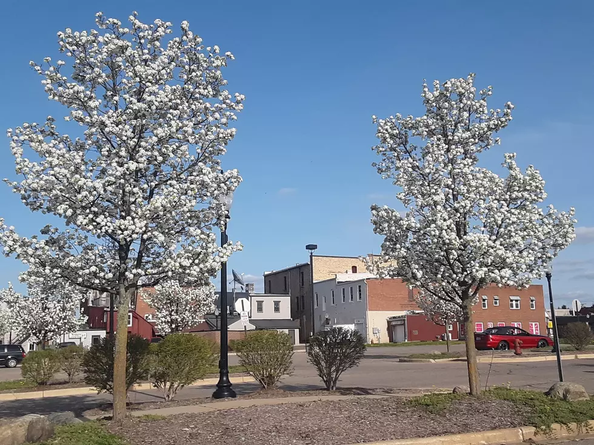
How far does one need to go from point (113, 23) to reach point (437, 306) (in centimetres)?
2418

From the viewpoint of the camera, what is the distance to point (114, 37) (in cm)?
946

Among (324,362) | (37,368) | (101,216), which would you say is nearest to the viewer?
(101,216)

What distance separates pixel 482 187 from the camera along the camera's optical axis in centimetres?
1067

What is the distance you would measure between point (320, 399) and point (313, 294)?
52.8 m

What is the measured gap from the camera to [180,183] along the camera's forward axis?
951 centimetres

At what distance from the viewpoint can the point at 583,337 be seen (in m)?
30.7

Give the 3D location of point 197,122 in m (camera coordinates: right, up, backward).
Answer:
(-1.71, 1.72, -9.99)

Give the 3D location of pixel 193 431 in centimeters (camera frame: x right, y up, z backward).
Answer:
(-155, -314, -872)

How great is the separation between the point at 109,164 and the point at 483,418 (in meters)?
7.24

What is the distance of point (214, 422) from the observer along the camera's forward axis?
9422 millimetres

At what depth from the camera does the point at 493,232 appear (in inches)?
424

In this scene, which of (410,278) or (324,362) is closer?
(410,278)

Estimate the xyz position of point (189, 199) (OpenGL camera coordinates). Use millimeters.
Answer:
(-1696, 363, -9164)

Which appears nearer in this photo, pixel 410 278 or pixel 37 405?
pixel 410 278

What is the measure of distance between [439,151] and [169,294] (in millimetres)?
28226

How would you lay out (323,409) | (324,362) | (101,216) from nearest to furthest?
1. (101,216)
2. (323,409)
3. (324,362)

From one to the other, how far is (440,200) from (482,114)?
2.45 m

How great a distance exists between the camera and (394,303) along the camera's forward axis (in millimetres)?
59469

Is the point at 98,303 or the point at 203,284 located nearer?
the point at 203,284

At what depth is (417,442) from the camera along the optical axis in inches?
319

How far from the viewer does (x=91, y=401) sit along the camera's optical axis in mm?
15562

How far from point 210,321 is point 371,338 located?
16.0m
